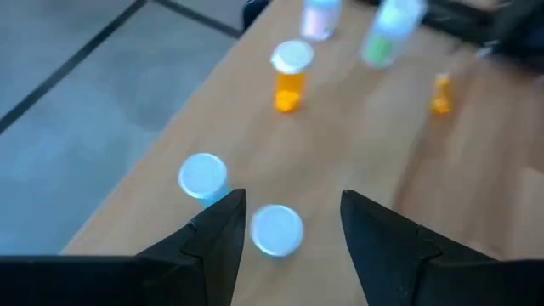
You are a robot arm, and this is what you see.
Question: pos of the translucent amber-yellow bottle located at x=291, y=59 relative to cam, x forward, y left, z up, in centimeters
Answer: (20.0, -1.3, 7.0)

